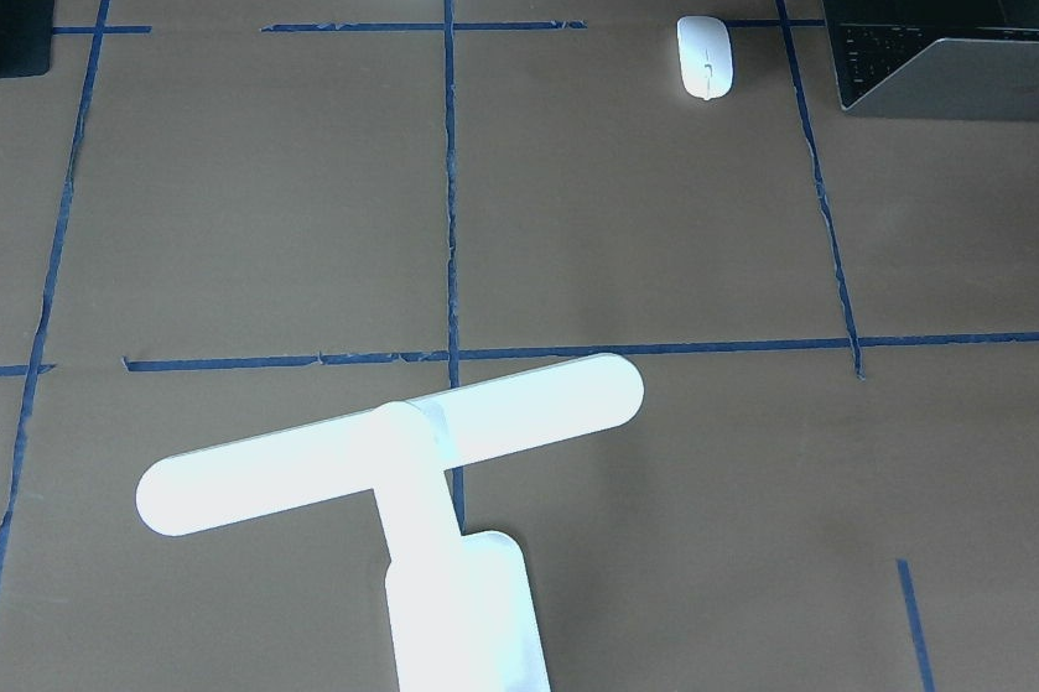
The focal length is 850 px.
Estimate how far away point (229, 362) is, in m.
0.822
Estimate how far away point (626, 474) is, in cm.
79.6
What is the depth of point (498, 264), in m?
0.878
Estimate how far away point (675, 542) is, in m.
0.772
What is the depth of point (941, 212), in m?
0.923
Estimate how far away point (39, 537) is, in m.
0.753
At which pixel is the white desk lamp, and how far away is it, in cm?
(461, 610), 42.0 cm
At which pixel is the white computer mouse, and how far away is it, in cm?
(704, 42), 97.4 cm
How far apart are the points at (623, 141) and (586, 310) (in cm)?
20.6
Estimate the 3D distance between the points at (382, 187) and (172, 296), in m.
0.236
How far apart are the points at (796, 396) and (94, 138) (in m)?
0.778
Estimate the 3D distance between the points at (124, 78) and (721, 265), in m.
0.683
